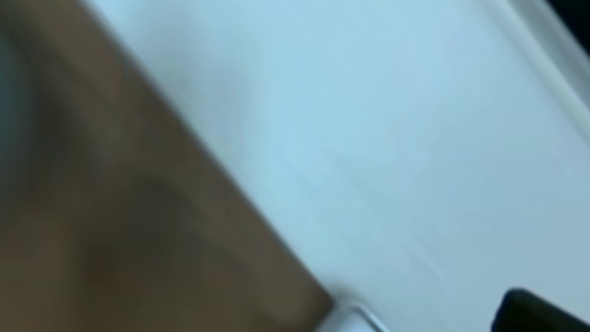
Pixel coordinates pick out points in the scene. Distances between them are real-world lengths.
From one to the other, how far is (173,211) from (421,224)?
26.1 cm

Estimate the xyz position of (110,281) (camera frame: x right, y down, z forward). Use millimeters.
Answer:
(-177, 111, 504)

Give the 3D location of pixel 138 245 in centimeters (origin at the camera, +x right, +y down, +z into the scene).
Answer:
(-16.0, 8.1, 53.6)

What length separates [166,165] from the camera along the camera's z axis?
0.594m

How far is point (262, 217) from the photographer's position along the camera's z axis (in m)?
0.659

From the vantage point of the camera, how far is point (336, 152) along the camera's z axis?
0.564 m

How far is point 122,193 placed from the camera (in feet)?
1.786

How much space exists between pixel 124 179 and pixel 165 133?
0.270 ft

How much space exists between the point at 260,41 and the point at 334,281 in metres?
0.311

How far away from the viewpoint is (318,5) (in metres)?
0.481

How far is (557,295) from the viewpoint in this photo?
0.541 metres

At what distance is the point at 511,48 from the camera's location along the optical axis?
17.01 inches

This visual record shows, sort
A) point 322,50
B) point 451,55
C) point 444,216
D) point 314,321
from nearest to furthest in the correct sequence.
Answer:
1. point 451,55
2. point 322,50
3. point 444,216
4. point 314,321

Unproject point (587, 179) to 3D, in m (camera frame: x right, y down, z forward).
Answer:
(0.238, 0.010, 0.466)

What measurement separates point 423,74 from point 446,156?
0.083 m

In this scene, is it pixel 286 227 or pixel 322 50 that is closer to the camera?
pixel 322 50

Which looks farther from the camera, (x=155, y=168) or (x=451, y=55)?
(x=155, y=168)

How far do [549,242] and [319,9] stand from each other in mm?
297

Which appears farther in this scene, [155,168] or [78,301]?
[155,168]

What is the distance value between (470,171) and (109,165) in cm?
35.7

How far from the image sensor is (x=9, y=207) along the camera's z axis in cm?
46.3

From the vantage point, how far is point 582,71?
433 millimetres

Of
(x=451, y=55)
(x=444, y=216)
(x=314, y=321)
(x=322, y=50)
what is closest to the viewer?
(x=451, y=55)
